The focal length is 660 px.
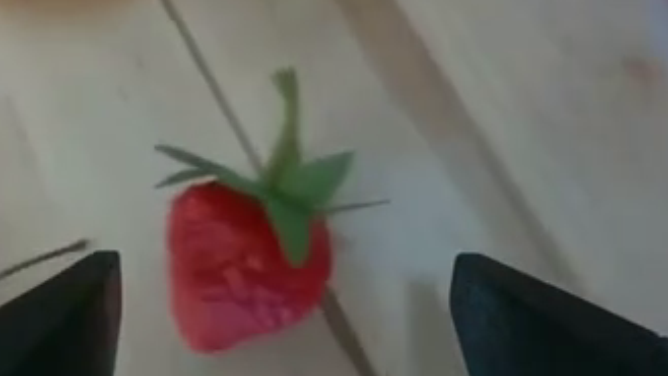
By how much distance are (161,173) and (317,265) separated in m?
0.043

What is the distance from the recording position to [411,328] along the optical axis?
13.5 cm

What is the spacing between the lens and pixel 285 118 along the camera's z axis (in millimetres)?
144

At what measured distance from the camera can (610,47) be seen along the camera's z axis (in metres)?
0.148

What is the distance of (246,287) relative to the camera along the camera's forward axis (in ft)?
0.368

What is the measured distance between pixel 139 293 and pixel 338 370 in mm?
44

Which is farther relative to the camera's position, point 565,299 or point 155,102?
point 155,102

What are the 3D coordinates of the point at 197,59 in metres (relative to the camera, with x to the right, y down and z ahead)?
(-0.031, -0.029, 0.146)

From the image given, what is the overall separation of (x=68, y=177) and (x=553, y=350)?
0.339 feet

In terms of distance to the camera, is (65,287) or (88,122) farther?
(88,122)

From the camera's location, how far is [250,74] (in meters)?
0.145

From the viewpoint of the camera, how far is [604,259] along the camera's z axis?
139 millimetres

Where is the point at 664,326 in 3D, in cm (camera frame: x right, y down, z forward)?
(6.2, 2.6, 13.7)

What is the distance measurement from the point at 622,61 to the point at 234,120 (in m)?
0.083

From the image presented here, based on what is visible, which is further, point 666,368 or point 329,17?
point 329,17

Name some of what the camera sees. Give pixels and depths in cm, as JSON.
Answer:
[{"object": "loose strawberry", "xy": [248, 253], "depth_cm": 11.3}]

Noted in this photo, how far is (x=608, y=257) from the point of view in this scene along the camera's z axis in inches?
5.48

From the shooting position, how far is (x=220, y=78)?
0.476 feet
